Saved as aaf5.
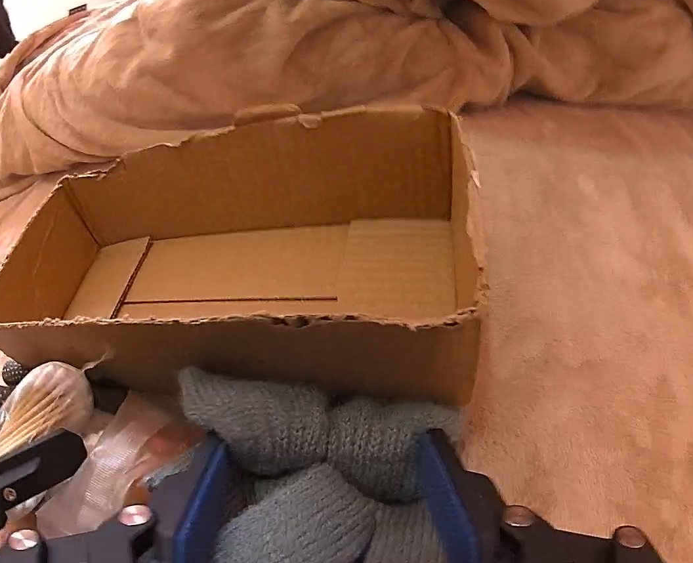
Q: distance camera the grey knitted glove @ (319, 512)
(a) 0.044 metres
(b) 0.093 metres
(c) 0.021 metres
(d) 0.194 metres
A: b
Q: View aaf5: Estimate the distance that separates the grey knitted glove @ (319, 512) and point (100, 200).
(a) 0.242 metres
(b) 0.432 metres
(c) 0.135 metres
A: a
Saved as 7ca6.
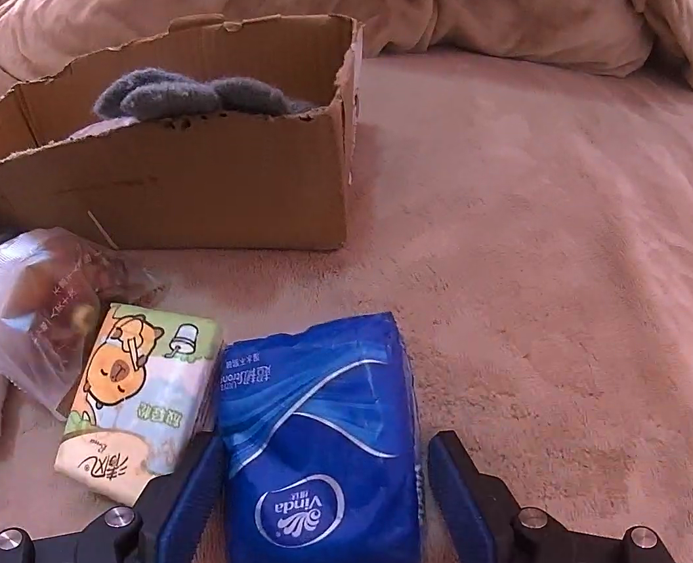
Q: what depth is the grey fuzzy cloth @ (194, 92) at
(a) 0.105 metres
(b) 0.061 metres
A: a
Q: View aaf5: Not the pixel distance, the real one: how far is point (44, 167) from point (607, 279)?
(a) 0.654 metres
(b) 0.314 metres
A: a
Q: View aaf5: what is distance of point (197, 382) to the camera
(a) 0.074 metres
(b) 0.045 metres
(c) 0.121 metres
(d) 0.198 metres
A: c
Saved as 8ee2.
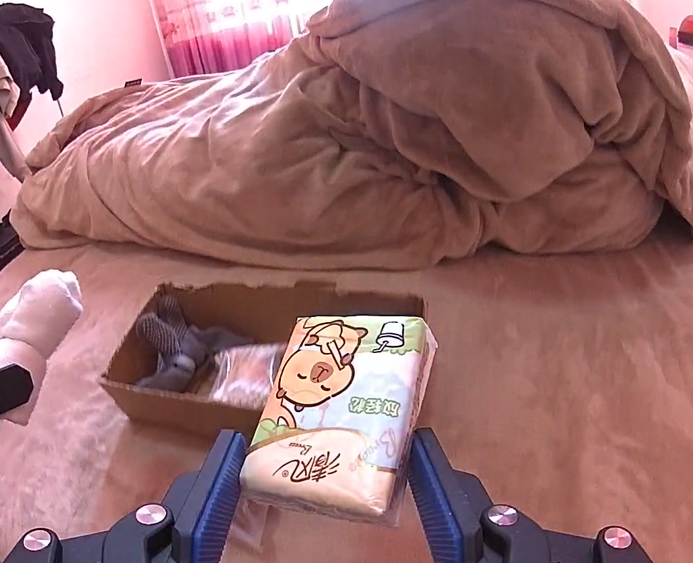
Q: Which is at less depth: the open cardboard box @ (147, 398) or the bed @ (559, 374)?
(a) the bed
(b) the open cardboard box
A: b
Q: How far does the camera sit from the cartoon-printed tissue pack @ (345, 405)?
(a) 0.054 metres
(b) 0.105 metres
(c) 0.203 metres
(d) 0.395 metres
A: b
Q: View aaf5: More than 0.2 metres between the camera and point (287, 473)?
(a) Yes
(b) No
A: b
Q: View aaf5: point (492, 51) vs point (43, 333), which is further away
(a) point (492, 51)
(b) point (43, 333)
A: a
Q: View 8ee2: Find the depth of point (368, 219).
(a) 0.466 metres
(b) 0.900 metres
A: a
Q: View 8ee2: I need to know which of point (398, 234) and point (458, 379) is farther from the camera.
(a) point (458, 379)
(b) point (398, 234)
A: b
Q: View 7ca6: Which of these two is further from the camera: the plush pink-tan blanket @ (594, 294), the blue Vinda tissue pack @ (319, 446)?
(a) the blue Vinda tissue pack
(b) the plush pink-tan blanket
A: b
